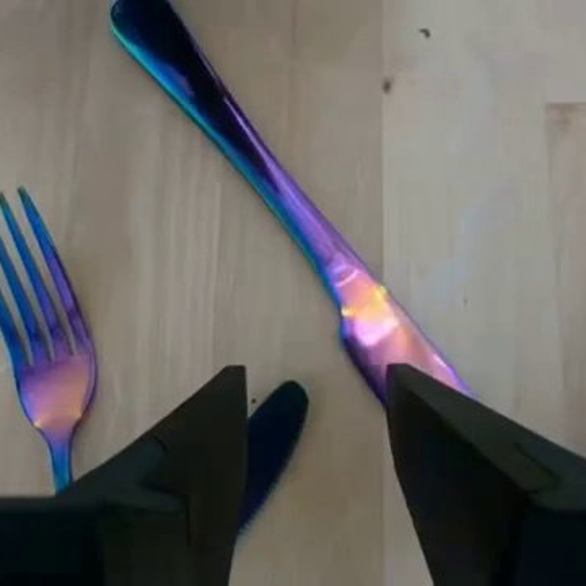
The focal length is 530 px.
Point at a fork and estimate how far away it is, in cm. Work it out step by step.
Pixel: (52, 358)
Endpoints: (9, 348), (86, 320)
Size in the image = sqrt((86 - 9)**2 + (348 - 320)**2) = 82 px
Actual size ~ 2.3 cm
Distance = focal length * actual size / size in the image = 530 * 2.3 / 82 = 14.9 cm
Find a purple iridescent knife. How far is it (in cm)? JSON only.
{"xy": [384, 341], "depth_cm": 14.2}
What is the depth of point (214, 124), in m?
0.157
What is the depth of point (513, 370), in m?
0.139
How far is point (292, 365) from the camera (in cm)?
14.4
